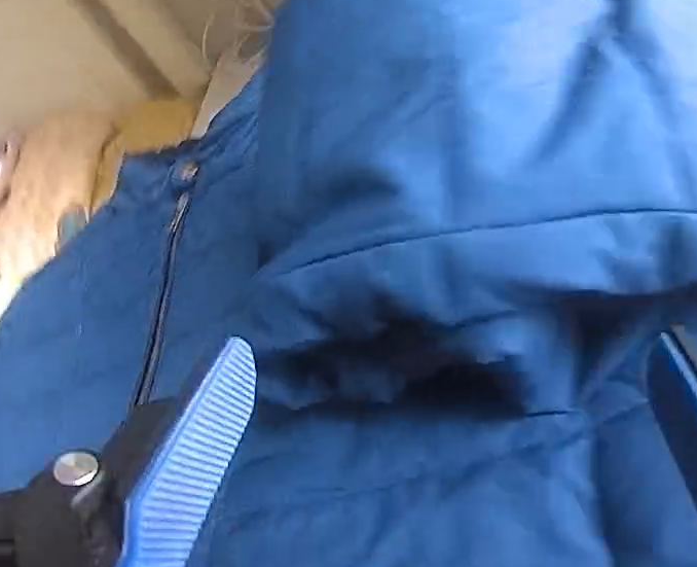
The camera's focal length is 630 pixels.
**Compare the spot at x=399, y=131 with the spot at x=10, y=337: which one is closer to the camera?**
the spot at x=399, y=131

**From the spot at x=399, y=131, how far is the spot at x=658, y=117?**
about 63 millimetres

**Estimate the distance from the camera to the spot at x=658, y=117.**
about 135 millimetres

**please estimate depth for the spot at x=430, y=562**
about 156 millimetres

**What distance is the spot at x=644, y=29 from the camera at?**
about 148 millimetres

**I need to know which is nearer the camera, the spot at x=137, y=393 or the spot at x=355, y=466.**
the spot at x=355, y=466

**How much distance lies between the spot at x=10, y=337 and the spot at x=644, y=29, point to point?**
about 463 millimetres

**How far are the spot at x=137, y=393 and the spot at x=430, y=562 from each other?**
about 186 millimetres

